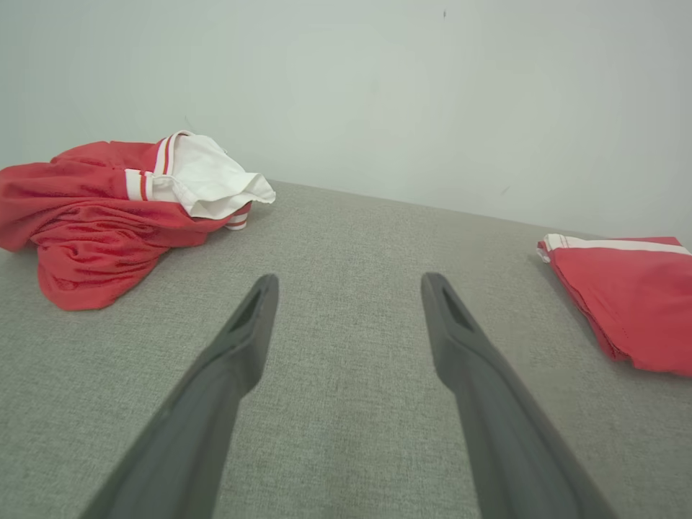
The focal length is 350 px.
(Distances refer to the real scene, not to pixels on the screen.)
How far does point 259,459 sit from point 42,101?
0.77m

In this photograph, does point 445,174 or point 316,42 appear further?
point 445,174

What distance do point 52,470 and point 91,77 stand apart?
664 millimetres

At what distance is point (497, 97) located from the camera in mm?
563

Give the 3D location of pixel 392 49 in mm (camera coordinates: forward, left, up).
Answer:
(543, -71, 324)

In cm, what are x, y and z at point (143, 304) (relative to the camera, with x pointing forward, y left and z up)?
(24.3, 14.4, -3.2)

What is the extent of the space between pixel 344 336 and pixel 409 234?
0.17 metres

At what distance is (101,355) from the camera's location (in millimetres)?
207

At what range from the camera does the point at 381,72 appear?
0.56 meters

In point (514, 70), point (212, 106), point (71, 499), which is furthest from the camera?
point (212, 106)

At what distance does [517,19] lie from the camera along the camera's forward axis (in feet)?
1.69

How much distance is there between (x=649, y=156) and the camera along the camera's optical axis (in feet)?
1.92

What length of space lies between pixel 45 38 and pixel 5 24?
7.3 centimetres

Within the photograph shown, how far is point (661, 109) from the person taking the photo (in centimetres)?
55.2

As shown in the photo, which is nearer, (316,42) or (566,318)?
(566,318)

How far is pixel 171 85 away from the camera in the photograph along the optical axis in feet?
1.92

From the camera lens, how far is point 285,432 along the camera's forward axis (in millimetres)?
185

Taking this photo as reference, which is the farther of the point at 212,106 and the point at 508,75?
the point at 212,106

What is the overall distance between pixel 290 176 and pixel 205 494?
0.62 metres

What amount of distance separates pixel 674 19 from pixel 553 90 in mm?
188

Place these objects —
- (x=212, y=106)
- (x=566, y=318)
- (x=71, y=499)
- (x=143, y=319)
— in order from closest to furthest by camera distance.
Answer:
(x=71, y=499) → (x=143, y=319) → (x=566, y=318) → (x=212, y=106)

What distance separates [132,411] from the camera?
7.22 inches

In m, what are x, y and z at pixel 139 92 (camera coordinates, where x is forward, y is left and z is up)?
(0.594, 0.354, 0.286)
